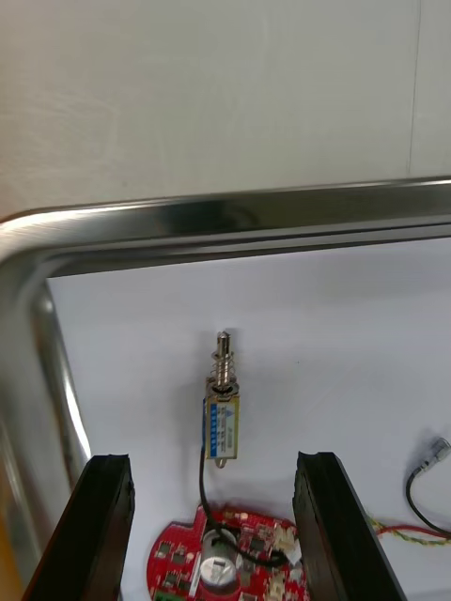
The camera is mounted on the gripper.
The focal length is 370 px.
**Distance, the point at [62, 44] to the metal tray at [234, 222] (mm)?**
85

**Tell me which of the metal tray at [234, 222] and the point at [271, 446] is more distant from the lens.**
point at [271, 446]

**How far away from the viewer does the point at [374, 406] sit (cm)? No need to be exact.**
17

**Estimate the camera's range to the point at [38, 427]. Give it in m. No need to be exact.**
0.14

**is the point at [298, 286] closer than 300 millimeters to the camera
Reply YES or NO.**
YES

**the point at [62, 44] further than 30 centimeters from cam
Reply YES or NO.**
NO

